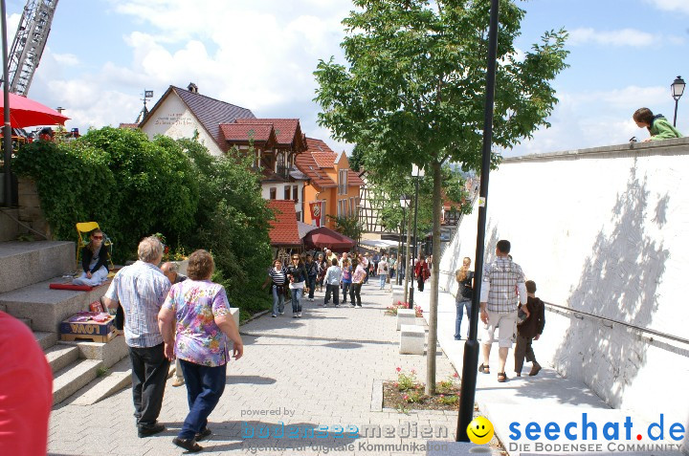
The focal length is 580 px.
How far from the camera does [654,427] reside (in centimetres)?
534

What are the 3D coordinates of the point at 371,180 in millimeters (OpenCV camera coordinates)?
(584, -1024, 12422)

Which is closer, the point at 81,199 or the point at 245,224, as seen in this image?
the point at 81,199

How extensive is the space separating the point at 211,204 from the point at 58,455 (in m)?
10.6

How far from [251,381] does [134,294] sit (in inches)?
112

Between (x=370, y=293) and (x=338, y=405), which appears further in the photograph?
(x=370, y=293)

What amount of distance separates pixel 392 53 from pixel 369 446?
438 centimetres

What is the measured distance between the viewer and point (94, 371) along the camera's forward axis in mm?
7047

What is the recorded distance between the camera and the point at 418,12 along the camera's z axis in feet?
22.4

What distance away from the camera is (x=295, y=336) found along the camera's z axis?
493 inches

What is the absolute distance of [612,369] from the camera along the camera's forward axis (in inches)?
254

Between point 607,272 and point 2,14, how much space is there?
33.8 feet

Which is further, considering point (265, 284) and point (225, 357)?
point (265, 284)

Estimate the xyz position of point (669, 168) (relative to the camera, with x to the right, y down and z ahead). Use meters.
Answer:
(3.42, -0.62, 6.10)

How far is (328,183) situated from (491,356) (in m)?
43.4

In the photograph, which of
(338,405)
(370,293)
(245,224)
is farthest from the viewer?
(370,293)

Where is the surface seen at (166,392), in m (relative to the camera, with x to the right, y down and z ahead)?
(-2.13, 1.98, 6.98)

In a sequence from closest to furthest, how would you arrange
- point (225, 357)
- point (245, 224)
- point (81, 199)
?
point (225, 357)
point (81, 199)
point (245, 224)

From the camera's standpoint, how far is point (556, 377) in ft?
25.6

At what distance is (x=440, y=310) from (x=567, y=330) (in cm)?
825

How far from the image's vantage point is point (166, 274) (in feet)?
20.4

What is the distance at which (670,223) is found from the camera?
585 centimetres

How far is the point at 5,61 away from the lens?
971cm
